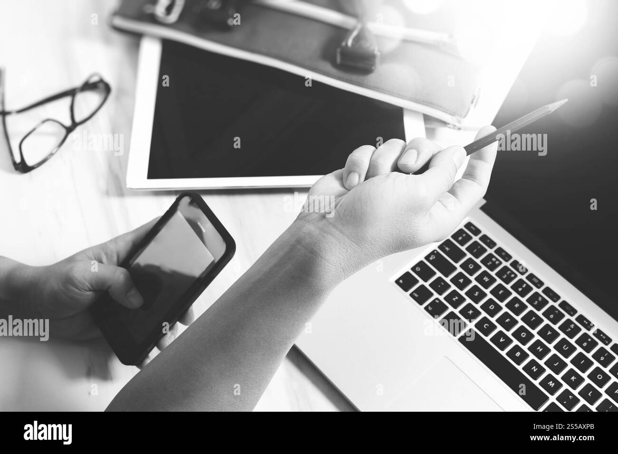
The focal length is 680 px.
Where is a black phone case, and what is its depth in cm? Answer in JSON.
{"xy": [189, 297], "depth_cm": 51.6}
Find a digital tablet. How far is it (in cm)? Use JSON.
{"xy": [243, 123], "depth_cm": 62.3}
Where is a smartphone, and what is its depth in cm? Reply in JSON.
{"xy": [166, 276], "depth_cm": 53.5}
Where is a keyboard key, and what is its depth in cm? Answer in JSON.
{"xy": [504, 370], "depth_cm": 52.6}
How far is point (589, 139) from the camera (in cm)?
51.8
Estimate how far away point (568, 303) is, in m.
0.55
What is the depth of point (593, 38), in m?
0.51
